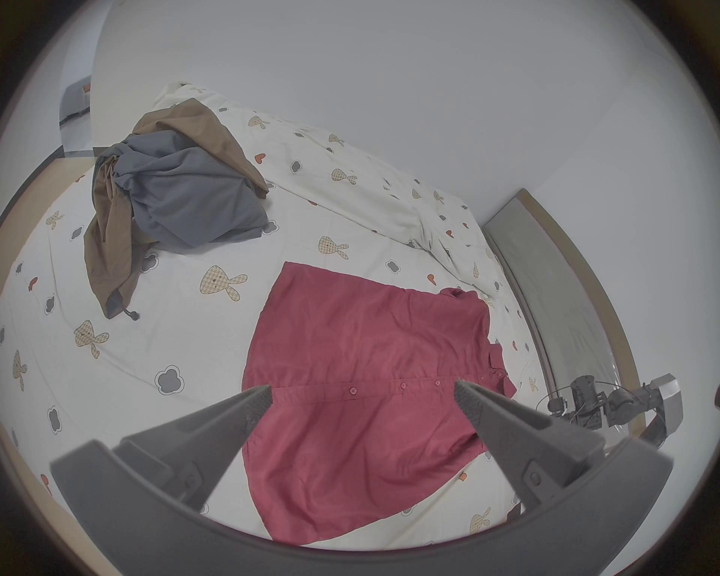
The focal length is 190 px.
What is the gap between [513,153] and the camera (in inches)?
31.41

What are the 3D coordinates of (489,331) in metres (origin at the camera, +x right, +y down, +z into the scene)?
(0.448, 0.145, 0.590)

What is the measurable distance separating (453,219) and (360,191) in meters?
0.569

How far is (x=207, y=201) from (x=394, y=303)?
1.401 feet

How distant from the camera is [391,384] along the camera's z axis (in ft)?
1.109

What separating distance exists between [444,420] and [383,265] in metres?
0.399

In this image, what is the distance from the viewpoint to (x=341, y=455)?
0.237 m

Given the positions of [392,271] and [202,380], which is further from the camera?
[392,271]

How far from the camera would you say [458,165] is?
89.9 cm

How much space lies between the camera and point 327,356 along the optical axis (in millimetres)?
313

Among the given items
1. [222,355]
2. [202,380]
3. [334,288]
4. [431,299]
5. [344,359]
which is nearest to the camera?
[202,380]

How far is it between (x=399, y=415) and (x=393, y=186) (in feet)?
2.619

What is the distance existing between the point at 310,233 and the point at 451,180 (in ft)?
3.177

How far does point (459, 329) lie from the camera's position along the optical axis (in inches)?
18.51

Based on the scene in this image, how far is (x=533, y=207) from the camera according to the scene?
0.890 meters

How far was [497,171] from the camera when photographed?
2.977ft

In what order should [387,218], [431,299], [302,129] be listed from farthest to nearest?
[302,129]
[387,218]
[431,299]

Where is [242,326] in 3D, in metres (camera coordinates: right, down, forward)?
(-0.192, 0.060, 0.287)

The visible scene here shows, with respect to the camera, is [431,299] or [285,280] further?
[431,299]

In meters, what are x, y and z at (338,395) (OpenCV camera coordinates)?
(-0.033, 0.168, 0.284)

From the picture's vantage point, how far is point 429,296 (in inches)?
18.52

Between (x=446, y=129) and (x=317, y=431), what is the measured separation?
1217 mm
